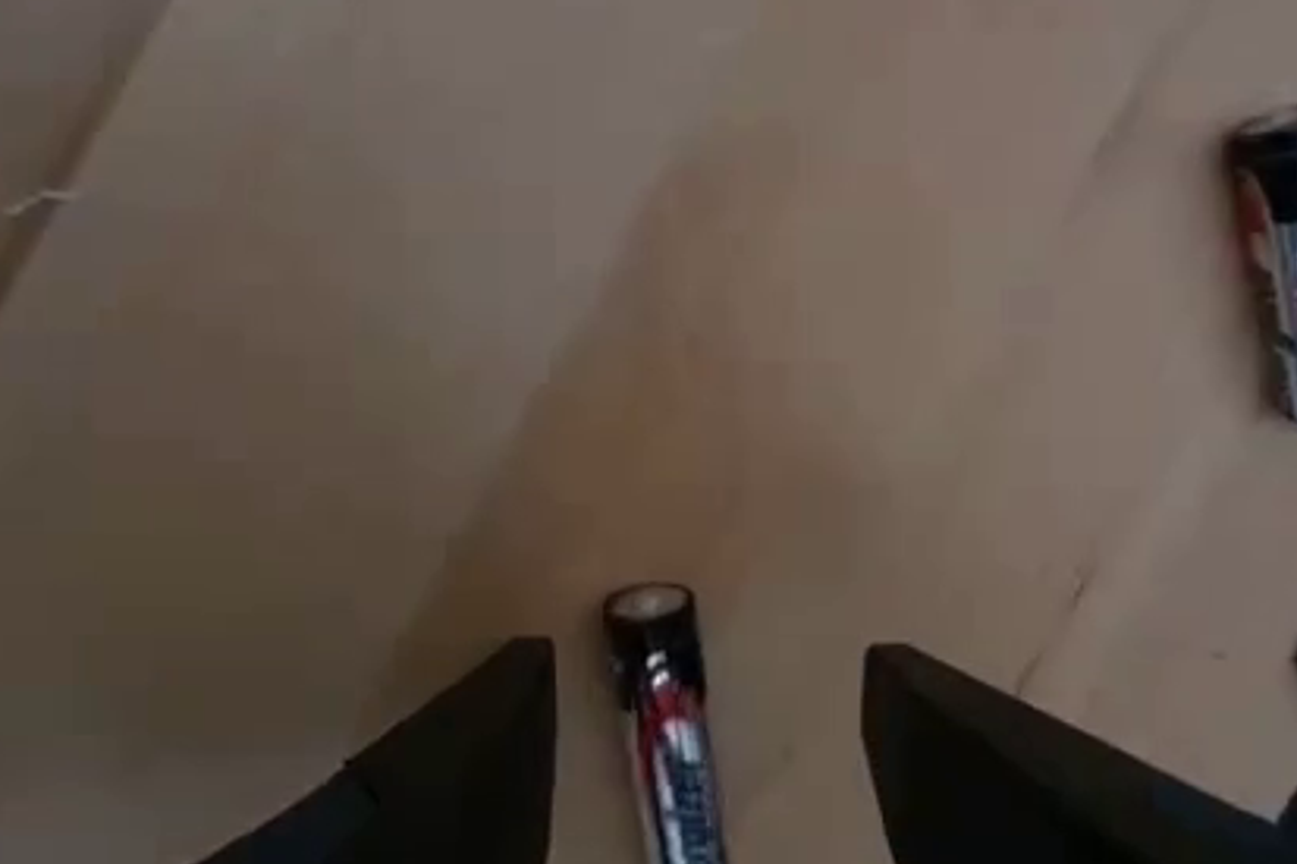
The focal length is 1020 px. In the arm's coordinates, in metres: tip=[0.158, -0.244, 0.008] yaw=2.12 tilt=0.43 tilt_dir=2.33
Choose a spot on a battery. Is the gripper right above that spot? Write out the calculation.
Battery: at (1279, 146)
Spot straight below the gripper: (688, 670)
Offset right in the image ≈ 0.079 m
Offset up in the image ≈ 0.057 m
Image right, in the arm's axes = (cos(yaw), sin(yaw)) = (cos(2.12), sin(2.12)) = (-0.522, 0.853)
Image up, in the arm's axes = (-sin(yaw), cos(yaw)) = (-0.853, -0.522)
Move = offset right × image right + offset up × image up = 0.079 × (-0.522, 0.853) + 0.057 × (-0.853, -0.522) = (-0.090, 0.038) m
Goal = tip + move = (0.158, -0.244) + (-0.090, 0.038) = (0.068, -0.206) m
Length of the move = √((-0.090)² + 0.038²) = 0.098 m
Lined up (within 0.02 m)? 0.098 ≥ 0.02, so no
